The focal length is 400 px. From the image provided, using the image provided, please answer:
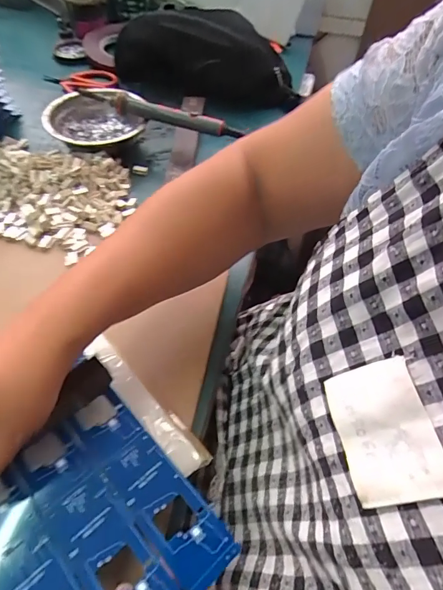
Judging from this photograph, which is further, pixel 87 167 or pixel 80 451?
pixel 87 167

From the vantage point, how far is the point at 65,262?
40.3 cm

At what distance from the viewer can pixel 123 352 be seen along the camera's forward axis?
33.5cm

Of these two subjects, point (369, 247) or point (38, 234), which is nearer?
point (369, 247)

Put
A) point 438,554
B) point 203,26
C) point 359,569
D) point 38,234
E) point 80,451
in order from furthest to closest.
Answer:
point 203,26
point 38,234
point 80,451
point 359,569
point 438,554

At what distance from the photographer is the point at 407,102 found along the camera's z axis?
0.716 ft

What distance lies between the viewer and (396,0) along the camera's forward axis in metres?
0.718

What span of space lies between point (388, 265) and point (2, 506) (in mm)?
270

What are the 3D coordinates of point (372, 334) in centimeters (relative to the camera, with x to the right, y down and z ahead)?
(7.3, 1.9, 19.9)

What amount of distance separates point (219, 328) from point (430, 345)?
8.66 inches

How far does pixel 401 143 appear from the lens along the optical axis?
0.692 feet

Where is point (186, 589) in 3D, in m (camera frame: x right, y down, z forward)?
(-0.021, 0.169, 0.232)

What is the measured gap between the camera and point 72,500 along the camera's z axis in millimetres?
255

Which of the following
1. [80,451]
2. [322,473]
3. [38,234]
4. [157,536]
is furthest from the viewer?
[38,234]

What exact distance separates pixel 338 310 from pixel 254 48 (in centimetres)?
43.7

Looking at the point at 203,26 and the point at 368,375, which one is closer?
the point at 368,375

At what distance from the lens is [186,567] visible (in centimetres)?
23.8

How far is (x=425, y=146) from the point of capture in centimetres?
20.8

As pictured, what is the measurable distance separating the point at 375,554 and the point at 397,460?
0.039m

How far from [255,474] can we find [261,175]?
0.710 feet

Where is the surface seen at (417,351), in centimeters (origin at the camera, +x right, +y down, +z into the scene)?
(8.7, 2.5, 18.3)

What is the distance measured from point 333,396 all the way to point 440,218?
0.315ft

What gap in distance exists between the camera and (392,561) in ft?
0.536
